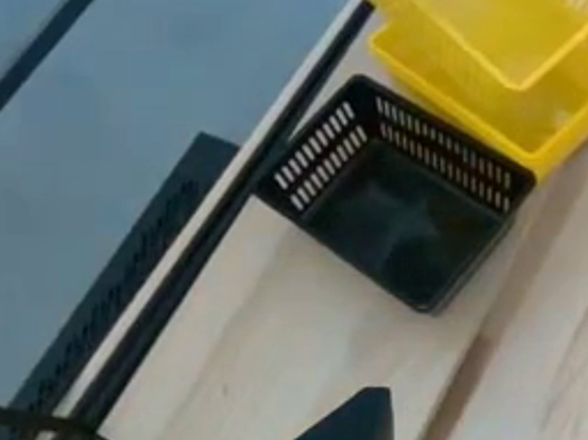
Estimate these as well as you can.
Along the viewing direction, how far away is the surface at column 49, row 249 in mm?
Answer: 1823
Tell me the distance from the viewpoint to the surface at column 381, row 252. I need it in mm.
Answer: 523
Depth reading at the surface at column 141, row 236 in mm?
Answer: 1001
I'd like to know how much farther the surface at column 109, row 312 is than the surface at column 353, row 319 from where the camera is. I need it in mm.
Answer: 458
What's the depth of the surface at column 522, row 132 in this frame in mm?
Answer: 475
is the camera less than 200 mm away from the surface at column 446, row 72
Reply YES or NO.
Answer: NO
